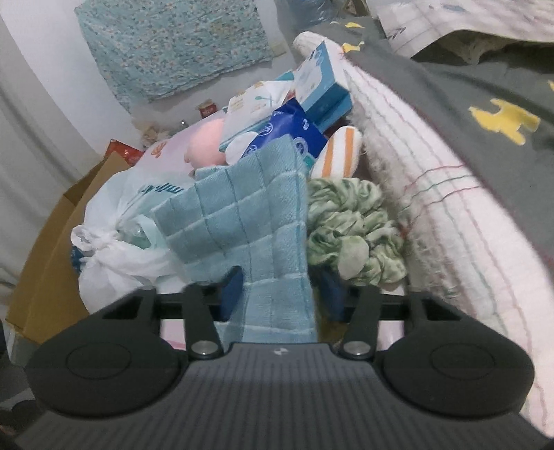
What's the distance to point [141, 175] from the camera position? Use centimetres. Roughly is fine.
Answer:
33 cm
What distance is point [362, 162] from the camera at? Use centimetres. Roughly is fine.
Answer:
21 cm
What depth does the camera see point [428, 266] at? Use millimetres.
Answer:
141 mm
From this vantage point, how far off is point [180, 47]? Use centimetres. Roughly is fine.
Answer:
141 cm
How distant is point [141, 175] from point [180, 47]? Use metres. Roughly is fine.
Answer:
1.62 m
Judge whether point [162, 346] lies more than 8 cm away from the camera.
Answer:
no
